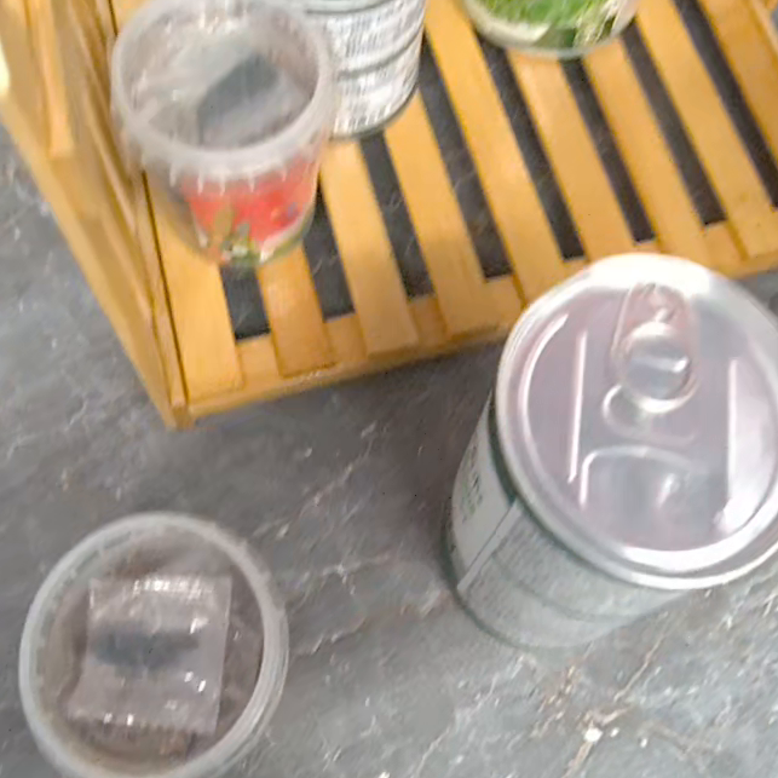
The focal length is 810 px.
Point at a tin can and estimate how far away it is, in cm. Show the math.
Pixel: (641, 466)
Opposite edges: (551, 290), (682, 596)
Size in pixels = sqrt((682 - 551)**2 + (596 - 290)**2) = 333 px
Physical size ~ 7.2 cm
Depth = focal length * physical size / size in pixels = 810 * 7.2 / 333 = 17.5 cm
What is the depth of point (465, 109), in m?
0.33
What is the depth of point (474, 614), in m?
0.27
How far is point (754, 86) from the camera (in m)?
0.35
